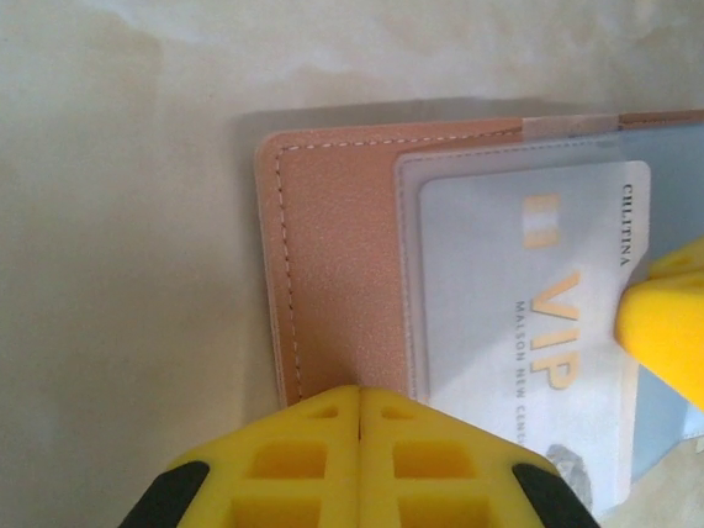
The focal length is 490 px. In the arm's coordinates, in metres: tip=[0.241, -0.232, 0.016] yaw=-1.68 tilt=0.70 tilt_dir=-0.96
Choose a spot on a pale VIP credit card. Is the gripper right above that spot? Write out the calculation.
Pale VIP credit card: at (532, 253)
Where the gripper would land: (347, 405)
Offset right in the image ≈ 0.033 m
Offset up in the image ≈ 0.031 m
Image right, in the arm's axes = (cos(yaw), sin(yaw)) = (cos(-1.68), sin(-1.68)) = (-0.109, -0.994)
Image up, in the arm's axes = (-sin(yaw), cos(yaw)) = (0.994, -0.109)
Move = offset right × image right + offset up × image up = 0.033 × (-0.109, -0.994) + 0.031 × (0.994, -0.109) = (0.027, -0.036) m
New position = tip + move = (0.241, -0.232) + (0.027, -0.036) = (0.268, -0.268) m
Distance to move = √(0.027² + (-0.036)²) = 0.045 m
Lined up (within 0.02 m)? 0.045 ≥ 0.02, so no
